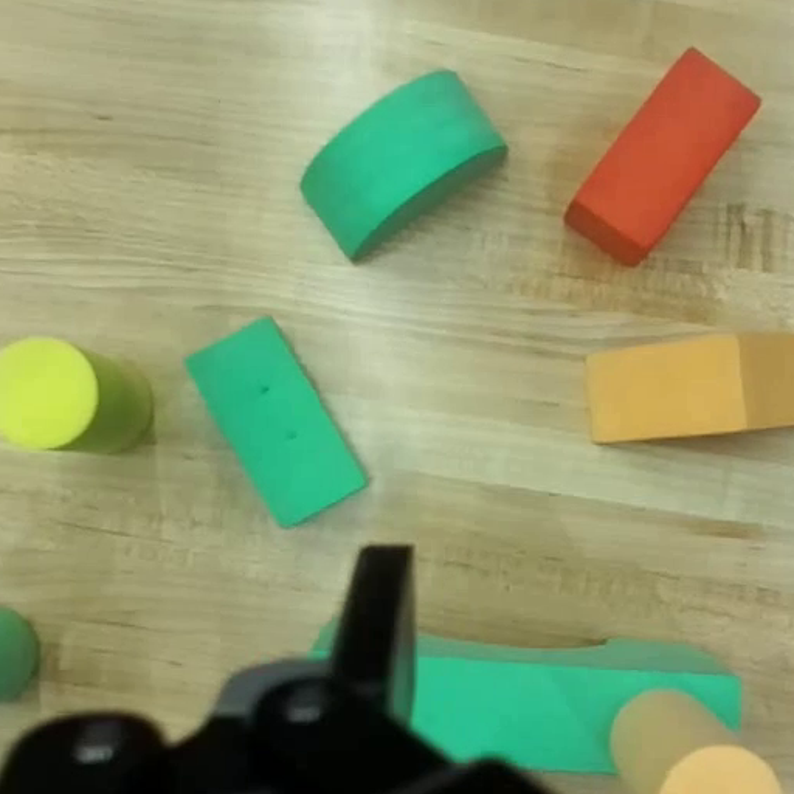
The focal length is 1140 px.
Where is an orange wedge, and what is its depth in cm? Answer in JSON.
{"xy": [704, 388], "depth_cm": 43.3}
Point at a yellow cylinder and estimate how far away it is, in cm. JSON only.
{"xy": [61, 396], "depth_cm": 38.5}
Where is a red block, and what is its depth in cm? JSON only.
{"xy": [664, 157], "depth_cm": 43.2}
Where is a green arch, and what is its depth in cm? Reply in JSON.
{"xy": [518, 704], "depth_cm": 39.2}
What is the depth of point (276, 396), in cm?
42.7
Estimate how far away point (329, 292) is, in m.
0.46
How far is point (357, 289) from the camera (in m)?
0.47
